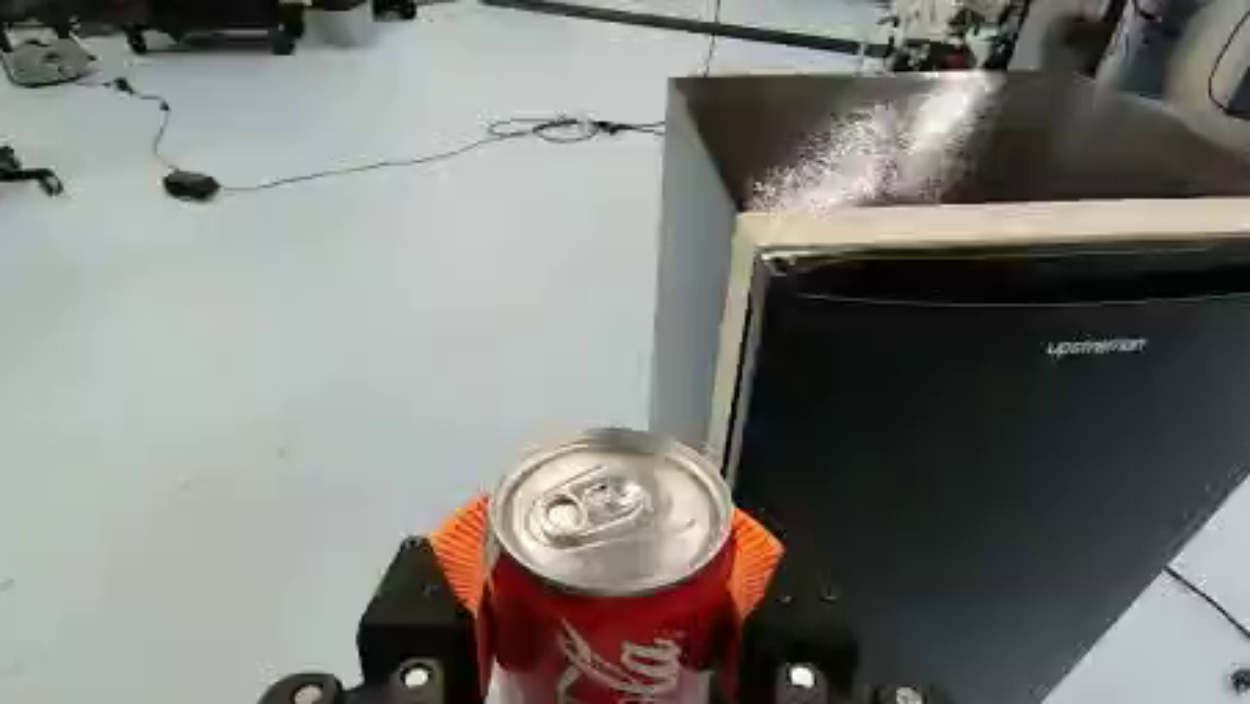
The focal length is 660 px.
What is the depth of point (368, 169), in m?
2.481
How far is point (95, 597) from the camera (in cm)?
105.6
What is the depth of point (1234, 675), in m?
1.062
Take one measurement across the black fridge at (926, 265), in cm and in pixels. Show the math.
Real size ≈ 62.2 cm
Edge pixels: (710, 78), (1211, 512)
Size in pixels = √((1211 - 710)² + (512 - 78)²) = 663 px
